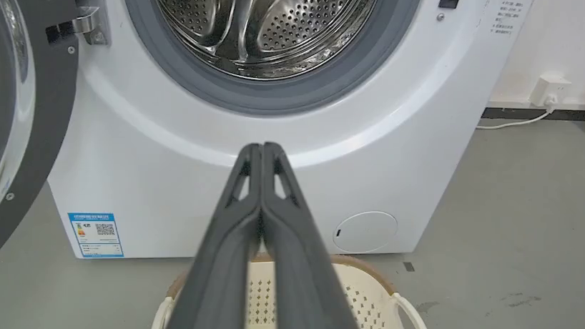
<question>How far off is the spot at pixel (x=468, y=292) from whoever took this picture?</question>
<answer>67.0 centimetres</answer>
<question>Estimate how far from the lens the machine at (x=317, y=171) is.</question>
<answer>51.9 centimetres</answer>
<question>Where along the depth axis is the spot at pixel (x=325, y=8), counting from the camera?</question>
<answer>69.5 centimetres</answer>
